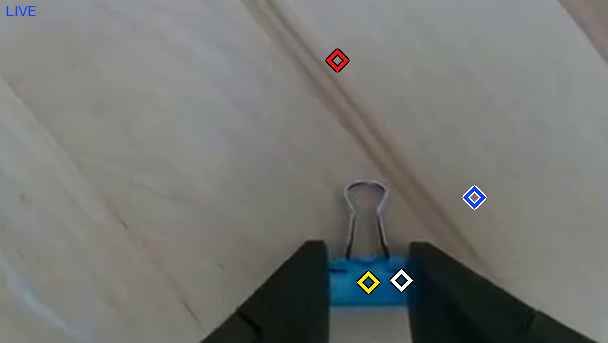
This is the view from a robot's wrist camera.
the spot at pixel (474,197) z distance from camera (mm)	97
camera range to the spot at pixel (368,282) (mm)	97
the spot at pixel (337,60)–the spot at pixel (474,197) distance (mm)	34
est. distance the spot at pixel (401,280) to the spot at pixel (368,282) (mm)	6
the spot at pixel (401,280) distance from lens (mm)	98
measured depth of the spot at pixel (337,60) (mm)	95
